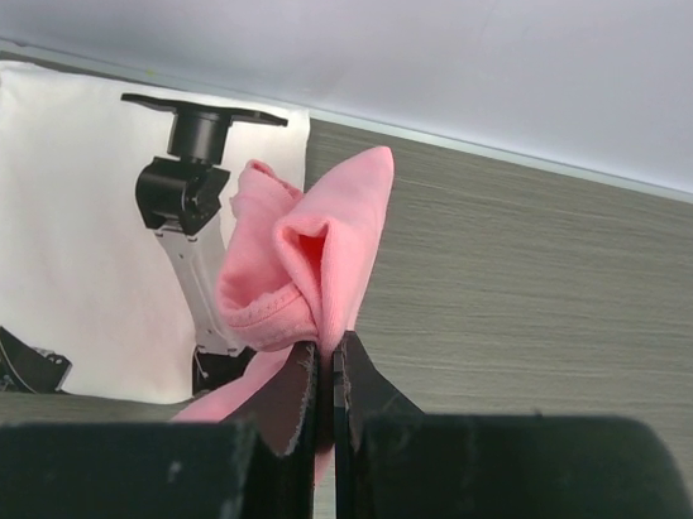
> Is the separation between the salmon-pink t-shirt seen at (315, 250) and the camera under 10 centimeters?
No
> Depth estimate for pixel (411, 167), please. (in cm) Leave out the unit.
47.4
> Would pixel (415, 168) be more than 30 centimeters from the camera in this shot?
Yes
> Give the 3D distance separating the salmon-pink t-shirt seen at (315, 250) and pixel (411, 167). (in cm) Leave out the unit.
35.9
